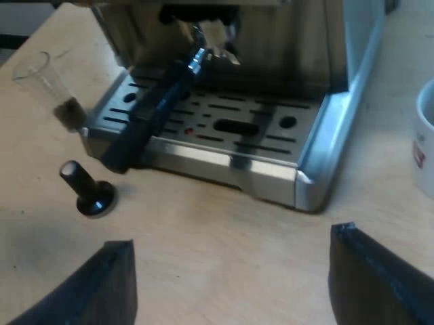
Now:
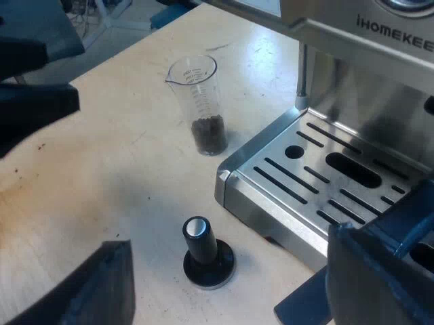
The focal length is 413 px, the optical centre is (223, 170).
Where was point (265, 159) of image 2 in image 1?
[110, 109]
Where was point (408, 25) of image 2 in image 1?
out of view
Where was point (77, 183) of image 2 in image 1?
out of view
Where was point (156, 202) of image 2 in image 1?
[46, 179]
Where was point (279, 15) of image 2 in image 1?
out of view
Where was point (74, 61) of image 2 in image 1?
out of view
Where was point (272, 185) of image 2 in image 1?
[120, 124]
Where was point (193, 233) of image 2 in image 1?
[67, 173]
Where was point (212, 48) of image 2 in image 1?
[58, 55]
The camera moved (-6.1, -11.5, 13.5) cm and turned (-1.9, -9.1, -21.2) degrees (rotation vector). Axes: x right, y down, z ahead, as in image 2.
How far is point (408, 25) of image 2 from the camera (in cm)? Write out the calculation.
Same point in image 1: out of view, so can't triangulate
Estimated depth: about 18.1 cm
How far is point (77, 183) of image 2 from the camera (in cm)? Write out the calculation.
Same point in image 1: out of view, so can't triangulate
Estimated depth: about 50.7 cm
